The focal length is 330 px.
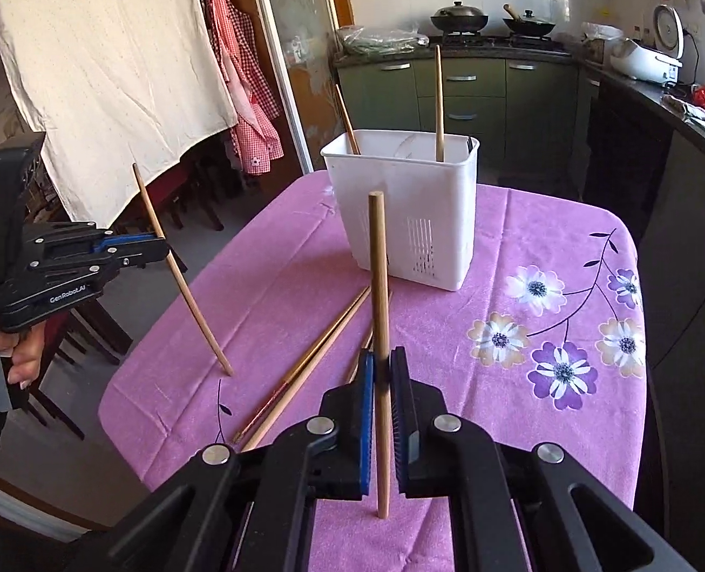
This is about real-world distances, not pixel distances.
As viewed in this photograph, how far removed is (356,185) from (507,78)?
154.6 cm

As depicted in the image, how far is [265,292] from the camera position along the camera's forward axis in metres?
0.415

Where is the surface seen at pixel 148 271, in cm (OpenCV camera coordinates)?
(-132.2, -8.5, 185.7)

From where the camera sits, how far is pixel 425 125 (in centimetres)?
162.1

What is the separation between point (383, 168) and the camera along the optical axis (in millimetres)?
274

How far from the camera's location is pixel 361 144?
333 millimetres

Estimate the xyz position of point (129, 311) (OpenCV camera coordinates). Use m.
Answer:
(-1.306, 0.154, 1.626)

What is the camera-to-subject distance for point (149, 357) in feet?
1.242

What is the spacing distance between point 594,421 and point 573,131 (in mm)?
1758

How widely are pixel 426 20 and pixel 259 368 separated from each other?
2.158 metres

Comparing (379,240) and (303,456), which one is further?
(379,240)

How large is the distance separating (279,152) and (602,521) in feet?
4.626

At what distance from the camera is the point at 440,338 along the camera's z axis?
317 millimetres

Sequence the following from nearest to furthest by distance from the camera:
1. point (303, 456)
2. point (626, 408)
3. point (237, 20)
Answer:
point (303, 456)
point (626, 408)
point (237, 20)

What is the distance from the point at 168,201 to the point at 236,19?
1.063 m

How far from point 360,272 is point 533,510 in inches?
14.11

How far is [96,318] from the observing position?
1201mm

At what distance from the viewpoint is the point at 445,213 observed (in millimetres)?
277

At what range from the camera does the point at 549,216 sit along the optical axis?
0.406 metres

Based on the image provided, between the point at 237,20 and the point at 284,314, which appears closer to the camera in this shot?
the point at 284,314

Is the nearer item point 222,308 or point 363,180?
point 363,180

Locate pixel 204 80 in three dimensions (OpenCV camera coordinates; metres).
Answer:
(-0.582, -0.780, 1.007)

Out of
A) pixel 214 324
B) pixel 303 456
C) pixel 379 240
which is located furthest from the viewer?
pixel 214 324
